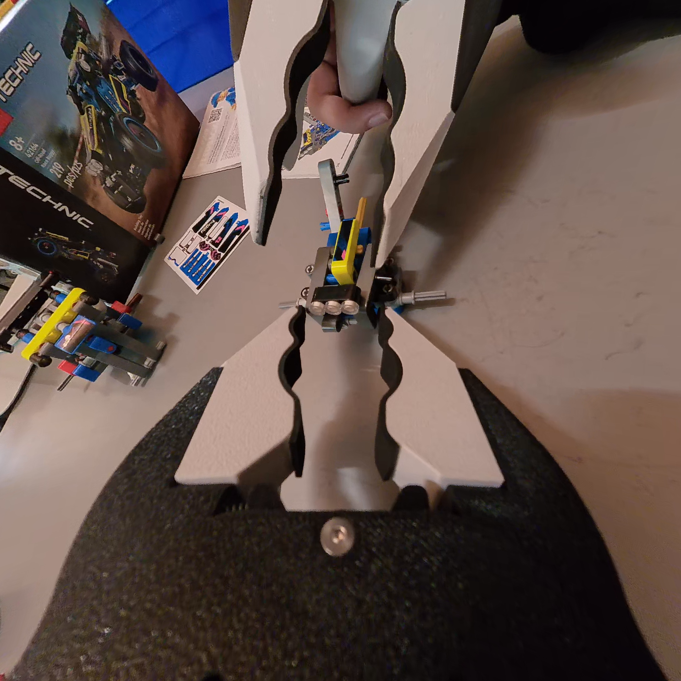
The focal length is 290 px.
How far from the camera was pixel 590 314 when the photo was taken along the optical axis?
0.13 meters

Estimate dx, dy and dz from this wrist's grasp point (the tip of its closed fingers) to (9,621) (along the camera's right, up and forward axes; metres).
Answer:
(-0.225, -0.206, 0.042)

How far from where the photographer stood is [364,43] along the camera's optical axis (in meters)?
0.14

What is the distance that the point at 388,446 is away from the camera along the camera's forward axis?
0.234ft

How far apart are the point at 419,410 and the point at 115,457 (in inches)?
9.45

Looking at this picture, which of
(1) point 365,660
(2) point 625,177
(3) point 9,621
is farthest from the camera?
(3) point 9,621

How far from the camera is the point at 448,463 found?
66 millimetres

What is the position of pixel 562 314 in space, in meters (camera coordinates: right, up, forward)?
(0.104, 0.012, 0.134)

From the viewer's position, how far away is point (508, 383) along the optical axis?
0.433ft

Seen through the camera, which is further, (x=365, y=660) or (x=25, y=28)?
(x=25, y=28)

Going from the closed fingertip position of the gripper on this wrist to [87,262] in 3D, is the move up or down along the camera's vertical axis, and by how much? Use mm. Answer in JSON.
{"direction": "up", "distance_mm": 53}

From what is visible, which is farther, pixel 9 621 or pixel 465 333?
pixel 9 621

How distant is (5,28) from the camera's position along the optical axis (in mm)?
204

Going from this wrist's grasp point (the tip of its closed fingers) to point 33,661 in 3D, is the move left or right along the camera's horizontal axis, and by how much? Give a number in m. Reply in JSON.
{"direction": "left", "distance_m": 0.042}

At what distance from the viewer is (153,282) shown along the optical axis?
0.28m

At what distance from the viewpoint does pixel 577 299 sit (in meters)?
0.13

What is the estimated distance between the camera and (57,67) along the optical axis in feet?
0.75

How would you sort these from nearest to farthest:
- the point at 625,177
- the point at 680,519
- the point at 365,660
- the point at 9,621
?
the point at 365,660 < the point at 680,519 < the point at 625,177 < the point at 9,621

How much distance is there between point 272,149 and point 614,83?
206 millimetres

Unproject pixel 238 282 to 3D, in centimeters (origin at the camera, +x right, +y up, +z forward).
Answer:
(-8.3, 4.6, 23.0)

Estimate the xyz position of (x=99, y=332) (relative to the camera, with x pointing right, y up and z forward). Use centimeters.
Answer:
(-17.3, 0.6, 20.5)

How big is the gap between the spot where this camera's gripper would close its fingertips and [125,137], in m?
0.30

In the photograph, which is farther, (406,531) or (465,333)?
(465,333)

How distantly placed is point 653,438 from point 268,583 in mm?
143

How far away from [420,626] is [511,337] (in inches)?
5.06

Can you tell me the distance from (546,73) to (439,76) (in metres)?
0.14
